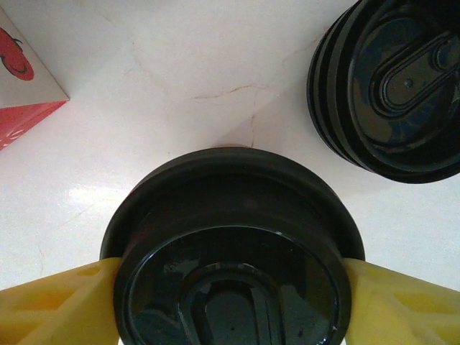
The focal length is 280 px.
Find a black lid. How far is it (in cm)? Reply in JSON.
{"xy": [233, 248], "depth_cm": 7.0}
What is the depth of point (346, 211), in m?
0.083
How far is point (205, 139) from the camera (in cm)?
17.2
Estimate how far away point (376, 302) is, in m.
0.068
